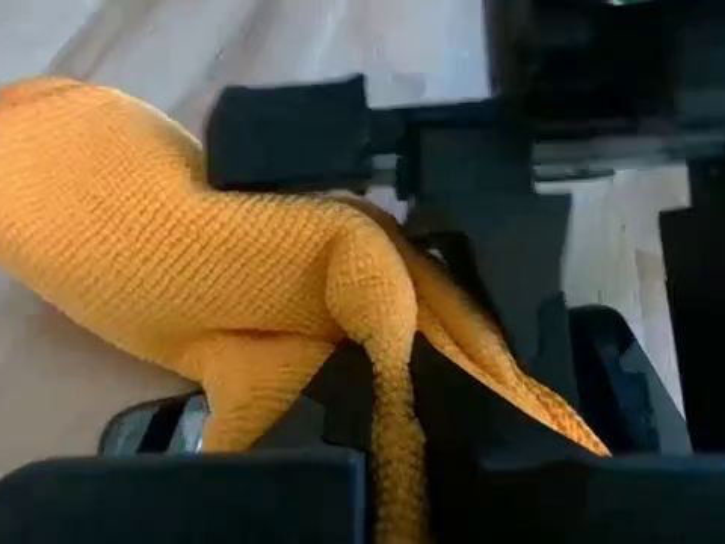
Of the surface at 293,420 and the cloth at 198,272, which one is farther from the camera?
cloth at 198,272
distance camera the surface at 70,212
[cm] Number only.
10
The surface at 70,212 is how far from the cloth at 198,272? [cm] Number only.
3
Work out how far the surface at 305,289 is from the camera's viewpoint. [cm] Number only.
10
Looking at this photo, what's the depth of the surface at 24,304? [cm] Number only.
13
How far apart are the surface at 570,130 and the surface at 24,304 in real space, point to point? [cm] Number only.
15
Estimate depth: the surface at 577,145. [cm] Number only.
12
